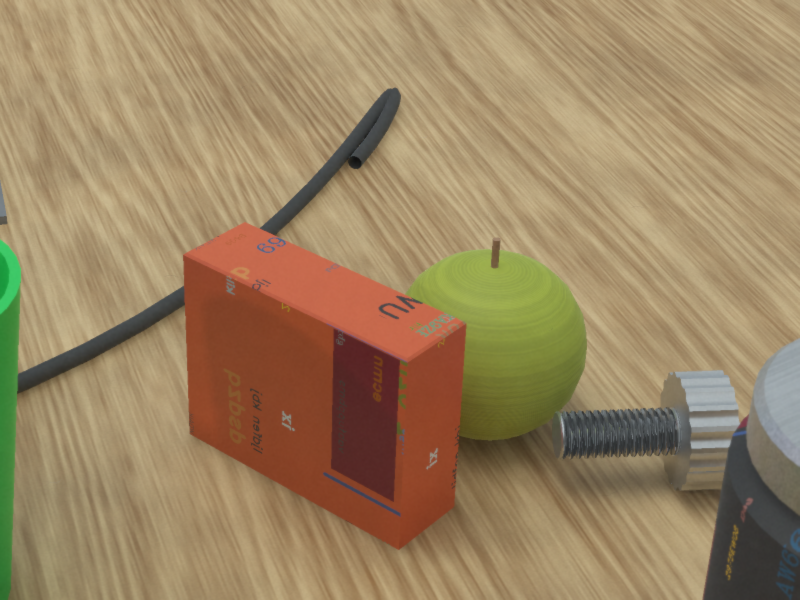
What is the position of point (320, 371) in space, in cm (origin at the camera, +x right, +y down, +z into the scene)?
(-2.4, 2.1, 50.7)

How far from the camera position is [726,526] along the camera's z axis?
0.377m

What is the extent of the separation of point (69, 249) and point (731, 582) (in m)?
0.363

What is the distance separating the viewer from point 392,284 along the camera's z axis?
0.651m

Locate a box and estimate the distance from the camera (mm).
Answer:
(324, 381), 508 mm

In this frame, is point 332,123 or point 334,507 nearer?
point 334,507

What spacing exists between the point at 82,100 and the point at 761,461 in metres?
0.490

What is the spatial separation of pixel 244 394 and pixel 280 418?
15 millimetres

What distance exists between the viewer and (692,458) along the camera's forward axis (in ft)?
1.731

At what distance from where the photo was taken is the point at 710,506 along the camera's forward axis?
0.542m

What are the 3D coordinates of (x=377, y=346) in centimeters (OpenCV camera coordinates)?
(-0.6, 1.3, 48.7)

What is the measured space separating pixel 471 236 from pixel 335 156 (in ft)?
0.259

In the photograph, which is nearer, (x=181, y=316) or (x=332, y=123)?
(x=181, y=316)

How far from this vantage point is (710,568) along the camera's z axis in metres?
0.392

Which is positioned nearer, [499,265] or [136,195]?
[499,265]

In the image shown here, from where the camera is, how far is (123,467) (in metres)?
0.548

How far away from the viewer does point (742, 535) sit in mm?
368

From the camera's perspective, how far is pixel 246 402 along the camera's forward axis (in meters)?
0.537
